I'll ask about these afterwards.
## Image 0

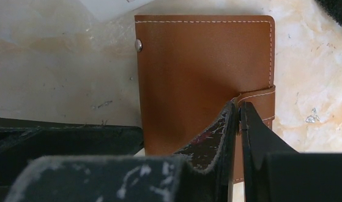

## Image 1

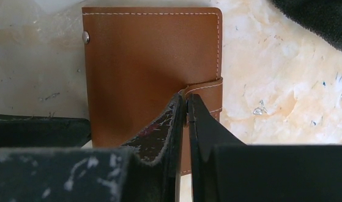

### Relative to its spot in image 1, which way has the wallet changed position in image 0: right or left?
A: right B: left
A

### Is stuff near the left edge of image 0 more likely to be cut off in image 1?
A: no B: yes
B

